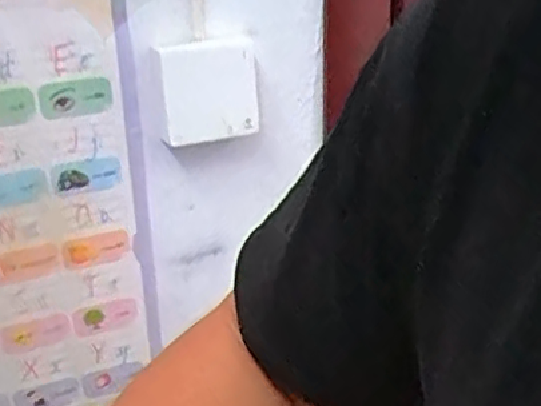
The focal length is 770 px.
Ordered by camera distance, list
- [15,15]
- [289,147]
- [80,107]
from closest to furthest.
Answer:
1. [15,15]
2. [80,107]
3. [289,147]

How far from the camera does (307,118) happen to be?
2.425 ft

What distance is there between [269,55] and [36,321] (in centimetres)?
32.4

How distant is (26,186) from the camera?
65.7 cm

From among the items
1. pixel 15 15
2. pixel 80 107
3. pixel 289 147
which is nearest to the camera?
pixel 15 15

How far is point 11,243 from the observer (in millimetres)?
668

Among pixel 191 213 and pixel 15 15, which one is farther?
pixel 191 213

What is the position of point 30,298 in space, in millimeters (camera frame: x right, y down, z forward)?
(-219, 87, 690)

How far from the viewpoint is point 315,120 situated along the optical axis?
0.748 metres

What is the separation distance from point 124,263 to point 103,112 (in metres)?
0.145

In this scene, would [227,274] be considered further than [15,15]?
Yes

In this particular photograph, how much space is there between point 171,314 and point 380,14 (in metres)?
0.352

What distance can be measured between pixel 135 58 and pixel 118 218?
0.489 feet

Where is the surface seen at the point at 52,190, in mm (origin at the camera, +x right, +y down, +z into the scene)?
(-193, -11, 672)

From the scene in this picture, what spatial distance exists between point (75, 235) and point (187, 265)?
4.44 inches

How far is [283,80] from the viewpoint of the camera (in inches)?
28.06

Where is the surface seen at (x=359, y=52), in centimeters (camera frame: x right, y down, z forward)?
(8.4, -14.1, 72.2)

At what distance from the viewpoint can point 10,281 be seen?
0.677 meters

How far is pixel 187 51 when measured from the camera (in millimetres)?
663

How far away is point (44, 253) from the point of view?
26.96 inches

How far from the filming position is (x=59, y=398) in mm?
733

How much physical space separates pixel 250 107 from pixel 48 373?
315mm
